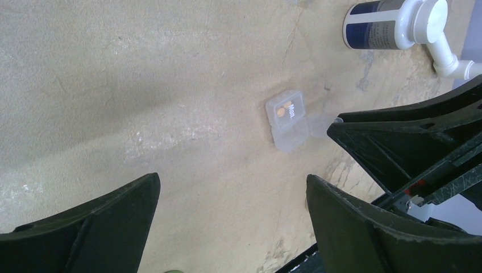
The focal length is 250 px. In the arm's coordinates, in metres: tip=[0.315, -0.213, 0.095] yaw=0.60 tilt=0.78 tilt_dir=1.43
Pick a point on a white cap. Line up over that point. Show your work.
White cap: at (432, 13)
Going straight down, the gripper lands at: (182, 141)
Error right in the image ≈ 0.211 m
Error up in the image ≈ 0.112 m
Image right, in the arm's axes = (cos(yaw), sin(yaw)) = (cos(0.60), sin(0.60)) = (0.825, 0.565)
Image up, in the arm's axes = (-sin(yaw), cos(yaw)) = (-0.565, 0.825)
Move = error right · image right + error up · image up = 0.211 · (0.825, 0.565) + 0.112 · (-0.565, 0.825) = (0.111, 0.212) m
Target = tip + move = (0.315, -0.213) + (0.111, 0.212) = (0.426, -0.001) m
Distance to move = √(0.111² + 0.212²) = 0.239 m
Already lined up (within 0.02 m)? 0.239 ≥ 0.02, so no
